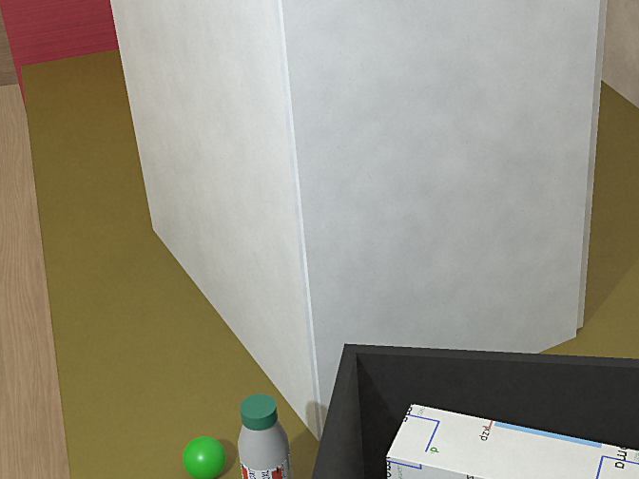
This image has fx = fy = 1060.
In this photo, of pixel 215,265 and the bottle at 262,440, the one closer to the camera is the bottle at 262,440.
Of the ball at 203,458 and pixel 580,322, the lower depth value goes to the ball at 203,458.
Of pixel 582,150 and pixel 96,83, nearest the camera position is pixel 582,150.
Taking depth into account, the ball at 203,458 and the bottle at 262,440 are 111 millimetres apart.
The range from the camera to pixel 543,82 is 927 millimetres.
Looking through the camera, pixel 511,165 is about 955 millimetres away.
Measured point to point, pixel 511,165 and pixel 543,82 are 80 millimetres apart.
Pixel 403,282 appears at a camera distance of 958 millimetres.
